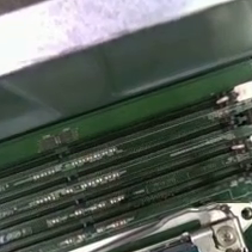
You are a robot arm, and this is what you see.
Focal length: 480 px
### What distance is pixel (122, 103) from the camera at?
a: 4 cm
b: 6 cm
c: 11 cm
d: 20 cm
d

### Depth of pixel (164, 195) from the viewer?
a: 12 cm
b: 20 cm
b

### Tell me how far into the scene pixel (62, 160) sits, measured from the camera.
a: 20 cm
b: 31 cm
a

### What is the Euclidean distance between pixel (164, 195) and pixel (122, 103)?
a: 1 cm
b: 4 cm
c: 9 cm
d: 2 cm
b

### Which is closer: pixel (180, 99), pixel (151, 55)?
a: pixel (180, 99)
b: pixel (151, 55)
b

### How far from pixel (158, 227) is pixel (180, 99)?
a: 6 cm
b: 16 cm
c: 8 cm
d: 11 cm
a

